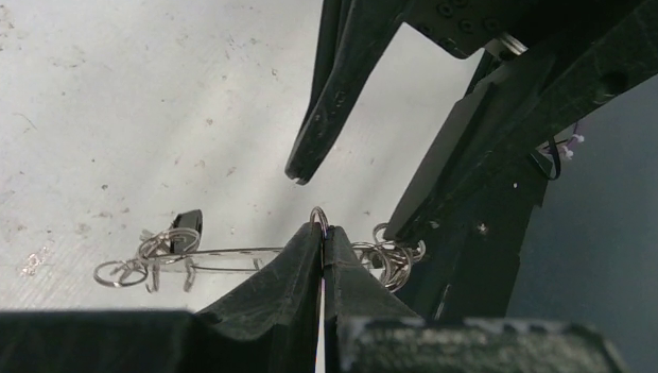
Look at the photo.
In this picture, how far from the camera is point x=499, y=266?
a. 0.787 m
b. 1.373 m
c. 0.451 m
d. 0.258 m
c
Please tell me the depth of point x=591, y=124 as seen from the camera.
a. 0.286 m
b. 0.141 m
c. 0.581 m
c
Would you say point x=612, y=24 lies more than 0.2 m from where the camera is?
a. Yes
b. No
b
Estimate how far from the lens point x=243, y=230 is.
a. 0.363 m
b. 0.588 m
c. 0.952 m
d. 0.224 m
a
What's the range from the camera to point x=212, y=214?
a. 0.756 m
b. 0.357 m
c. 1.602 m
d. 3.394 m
b
